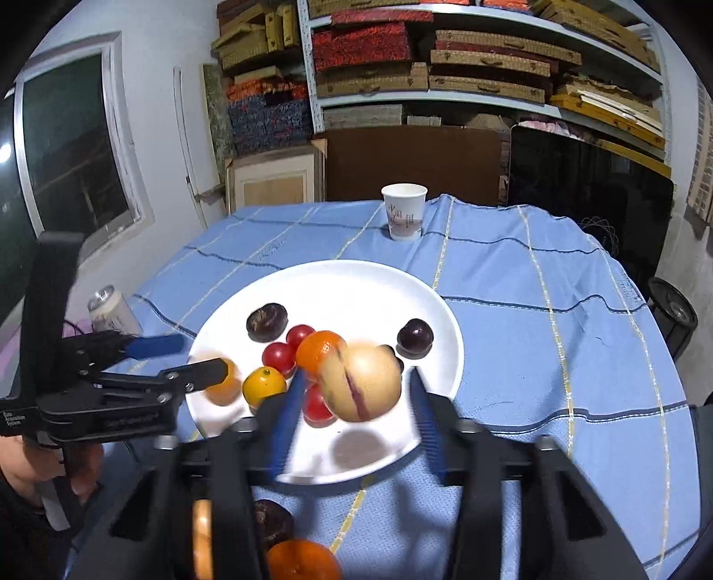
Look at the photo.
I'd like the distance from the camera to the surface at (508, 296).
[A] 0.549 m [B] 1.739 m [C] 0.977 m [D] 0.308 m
D
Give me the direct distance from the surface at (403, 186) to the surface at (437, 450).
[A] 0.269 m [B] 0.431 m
B
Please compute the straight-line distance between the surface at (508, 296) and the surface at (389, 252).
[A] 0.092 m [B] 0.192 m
B
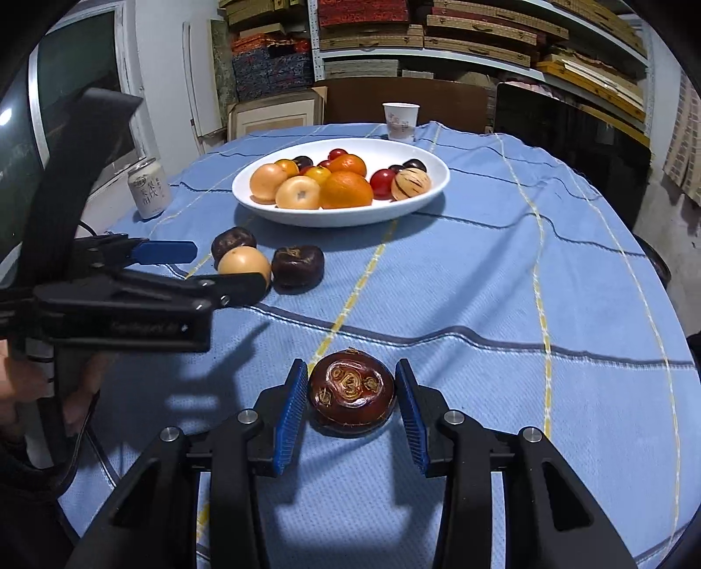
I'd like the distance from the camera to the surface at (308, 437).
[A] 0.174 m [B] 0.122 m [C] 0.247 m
B
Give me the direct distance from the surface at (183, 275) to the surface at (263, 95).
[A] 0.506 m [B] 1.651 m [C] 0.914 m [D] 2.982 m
B
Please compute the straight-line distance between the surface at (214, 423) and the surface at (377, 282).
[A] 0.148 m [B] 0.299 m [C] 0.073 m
A
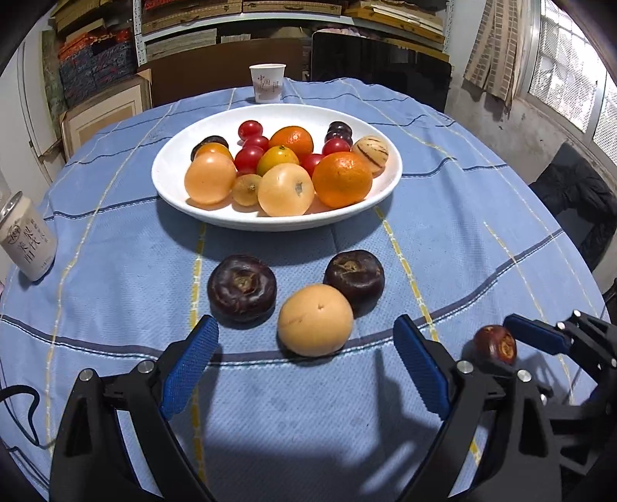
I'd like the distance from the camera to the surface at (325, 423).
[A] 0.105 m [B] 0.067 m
A
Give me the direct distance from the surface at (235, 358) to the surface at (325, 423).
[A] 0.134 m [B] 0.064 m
B
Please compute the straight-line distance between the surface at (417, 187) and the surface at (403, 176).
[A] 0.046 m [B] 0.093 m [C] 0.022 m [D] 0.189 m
C
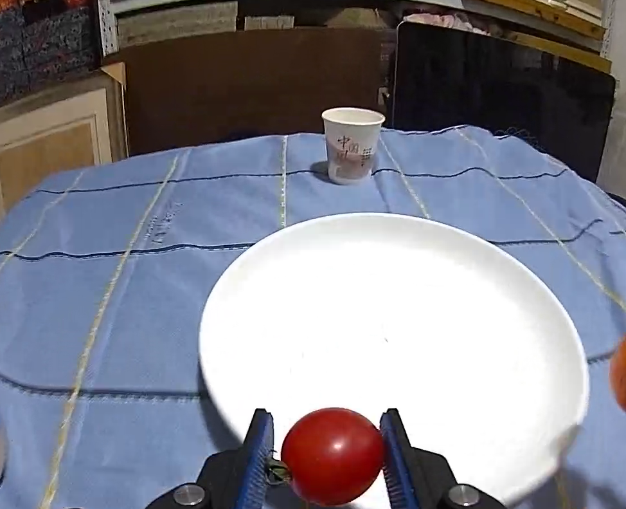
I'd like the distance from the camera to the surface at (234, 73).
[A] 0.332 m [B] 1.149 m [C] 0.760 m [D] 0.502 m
B
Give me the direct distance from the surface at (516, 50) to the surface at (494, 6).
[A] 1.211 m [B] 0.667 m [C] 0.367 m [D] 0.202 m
D
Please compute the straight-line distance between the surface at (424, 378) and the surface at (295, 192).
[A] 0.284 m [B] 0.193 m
A
